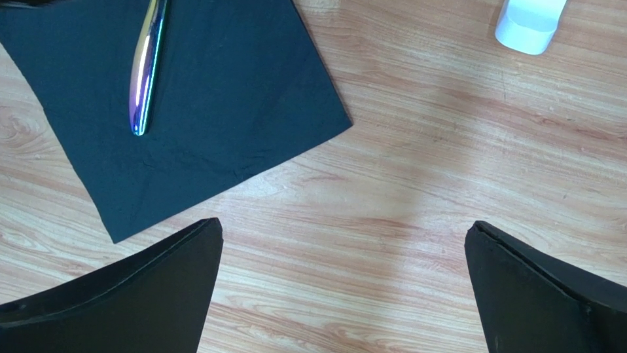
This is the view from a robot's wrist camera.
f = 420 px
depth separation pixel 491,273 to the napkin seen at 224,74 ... 0.166 metres
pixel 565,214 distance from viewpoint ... 0.261 metres
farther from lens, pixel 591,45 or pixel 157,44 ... pixel 157,44
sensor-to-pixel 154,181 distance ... 0.312 metres
